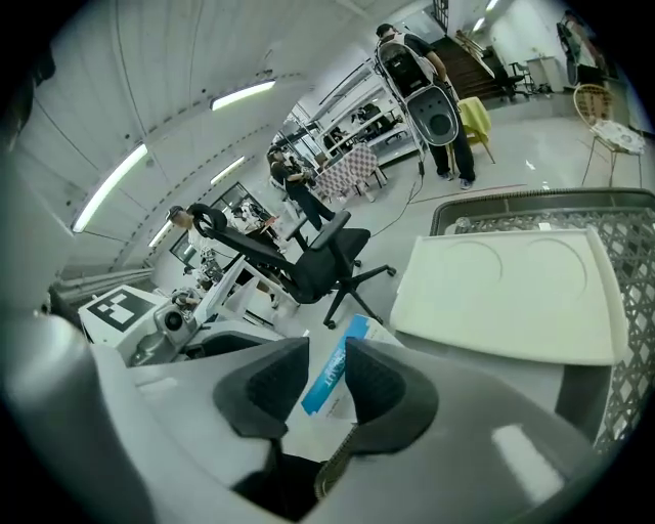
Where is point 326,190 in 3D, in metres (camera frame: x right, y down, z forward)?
(0.000, -1.263, 2.594)

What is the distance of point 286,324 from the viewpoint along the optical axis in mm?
1631

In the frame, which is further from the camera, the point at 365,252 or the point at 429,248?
the point at 365,252

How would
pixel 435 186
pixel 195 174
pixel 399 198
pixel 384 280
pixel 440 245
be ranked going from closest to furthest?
pixel 440 245 → pixel 384 280 → pixel 435 186 → pixel 399 198 → pixel 195 174

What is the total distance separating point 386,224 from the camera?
1.636m

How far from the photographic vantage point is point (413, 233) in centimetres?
127.4

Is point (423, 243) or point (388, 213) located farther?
point (388, 213)

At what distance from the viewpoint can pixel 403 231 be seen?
1.382m

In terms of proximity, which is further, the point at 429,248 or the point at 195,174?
the point at 195,174

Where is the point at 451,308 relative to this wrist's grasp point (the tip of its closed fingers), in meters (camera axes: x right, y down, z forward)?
(0.133, -0.006, 0.021)

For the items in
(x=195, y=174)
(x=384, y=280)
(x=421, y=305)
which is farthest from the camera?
(x=195, y=174)

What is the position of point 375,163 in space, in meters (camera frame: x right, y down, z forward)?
(0.743, -1.525, 2.088)

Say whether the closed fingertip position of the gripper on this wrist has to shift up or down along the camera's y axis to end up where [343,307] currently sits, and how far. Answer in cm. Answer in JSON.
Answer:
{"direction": "down", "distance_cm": 33.9}

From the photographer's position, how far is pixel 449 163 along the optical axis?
4.290 feet

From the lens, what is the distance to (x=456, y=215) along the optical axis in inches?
11.22

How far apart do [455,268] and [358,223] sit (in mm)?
2039

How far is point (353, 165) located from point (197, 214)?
200.0 cm

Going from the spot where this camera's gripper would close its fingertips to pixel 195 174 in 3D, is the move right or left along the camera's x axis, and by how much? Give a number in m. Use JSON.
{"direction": "left", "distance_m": 3.096}

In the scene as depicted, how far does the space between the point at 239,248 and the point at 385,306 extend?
0.957m

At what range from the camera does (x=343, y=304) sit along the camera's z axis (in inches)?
51.51

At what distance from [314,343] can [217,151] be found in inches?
173.31

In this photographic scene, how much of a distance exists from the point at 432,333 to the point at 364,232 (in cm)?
78.0

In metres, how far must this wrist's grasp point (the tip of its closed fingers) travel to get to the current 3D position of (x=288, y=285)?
0.792

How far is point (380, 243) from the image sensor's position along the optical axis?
1.506m

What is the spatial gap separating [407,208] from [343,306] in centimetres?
127.5

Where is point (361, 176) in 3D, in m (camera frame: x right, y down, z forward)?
(0.497, -1.221, 2.012)

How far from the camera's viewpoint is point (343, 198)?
10.829 ft
